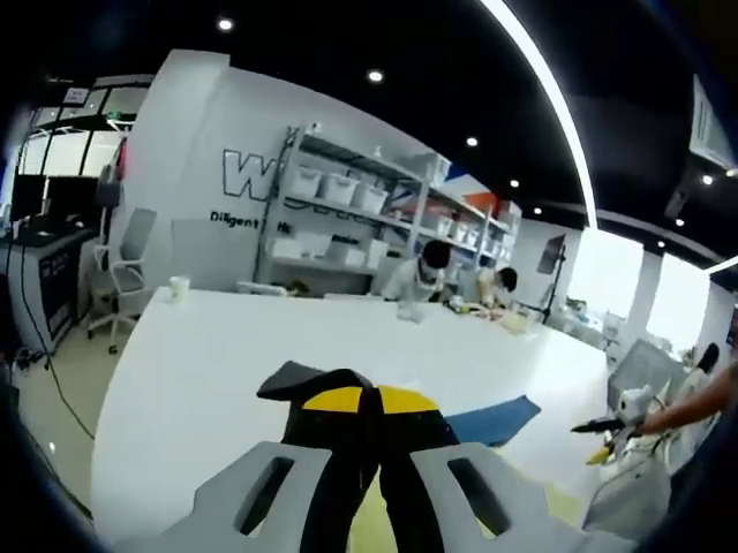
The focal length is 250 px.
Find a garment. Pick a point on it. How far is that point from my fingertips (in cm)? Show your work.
Where the fingertips would meet: at (368, 370), depth ~ 12.4 cm
Garment: at (406, 287), depth ~ 181.8 cm
Forward = object depth - fingertip depth = 181.8 - 12.4 = 169.4 cm
Right of the fingertips ~ 24.8 cm
Down from the fingertips ~ 3.8 cm
Straight-line distance = sqrt(forward**2 + right**2 + down**2) = sqrt(169.4**2 + 24.8**2 + 3.8**2) = 171.2 cm
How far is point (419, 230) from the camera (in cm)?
282.4
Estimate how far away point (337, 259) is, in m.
2.536
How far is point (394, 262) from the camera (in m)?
2.055
